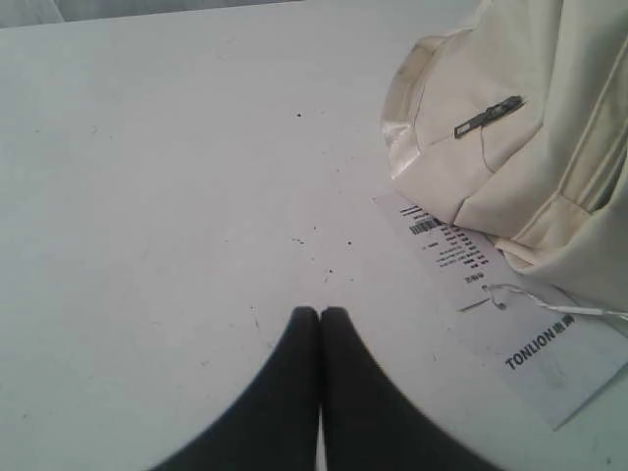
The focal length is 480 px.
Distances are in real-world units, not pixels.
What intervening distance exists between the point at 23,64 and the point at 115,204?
34.8cm

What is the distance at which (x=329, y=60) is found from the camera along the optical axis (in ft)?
1.711

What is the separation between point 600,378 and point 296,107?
31.7 cm

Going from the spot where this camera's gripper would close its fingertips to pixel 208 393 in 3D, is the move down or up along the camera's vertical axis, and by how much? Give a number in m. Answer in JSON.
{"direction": "down", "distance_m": 0.054}

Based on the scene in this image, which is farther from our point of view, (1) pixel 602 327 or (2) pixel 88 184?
(2) pixel 88 184

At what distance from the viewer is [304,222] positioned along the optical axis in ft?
1.052

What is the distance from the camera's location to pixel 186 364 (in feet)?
0.803

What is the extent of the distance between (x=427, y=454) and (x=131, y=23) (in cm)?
72.4

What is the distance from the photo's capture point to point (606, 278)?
207 mm

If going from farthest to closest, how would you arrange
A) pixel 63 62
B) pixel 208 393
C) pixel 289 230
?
pixel 63 62
pixel 289 230
pixel 208 393

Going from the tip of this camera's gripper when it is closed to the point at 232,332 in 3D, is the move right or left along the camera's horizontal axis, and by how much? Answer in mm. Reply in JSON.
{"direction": "left", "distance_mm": 45}

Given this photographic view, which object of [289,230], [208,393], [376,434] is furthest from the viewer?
[289,230]

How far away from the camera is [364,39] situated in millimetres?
559

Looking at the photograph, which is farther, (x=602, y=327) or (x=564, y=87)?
(x=602, y=327)

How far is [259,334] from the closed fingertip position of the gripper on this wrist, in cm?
14.3

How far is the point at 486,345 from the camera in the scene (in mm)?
239

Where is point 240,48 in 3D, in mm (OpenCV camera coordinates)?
(-85, -193, 567)

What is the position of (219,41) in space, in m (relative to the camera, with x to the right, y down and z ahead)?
(-0.114, -0.209, 0.589)

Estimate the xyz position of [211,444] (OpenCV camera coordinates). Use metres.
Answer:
(-0.013, 0.030, 0.064)

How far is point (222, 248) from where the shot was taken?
30.8 cm

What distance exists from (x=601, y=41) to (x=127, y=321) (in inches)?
10.09

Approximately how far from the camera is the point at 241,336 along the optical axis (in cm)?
25.5

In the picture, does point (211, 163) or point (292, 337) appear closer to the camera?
point (292, 337)

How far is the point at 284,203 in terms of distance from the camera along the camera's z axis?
0.338 metres

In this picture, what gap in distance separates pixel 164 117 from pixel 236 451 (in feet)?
1.398

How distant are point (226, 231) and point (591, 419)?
0.731 feet

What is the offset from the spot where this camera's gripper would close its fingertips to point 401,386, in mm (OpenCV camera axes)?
(40, 49, 107)
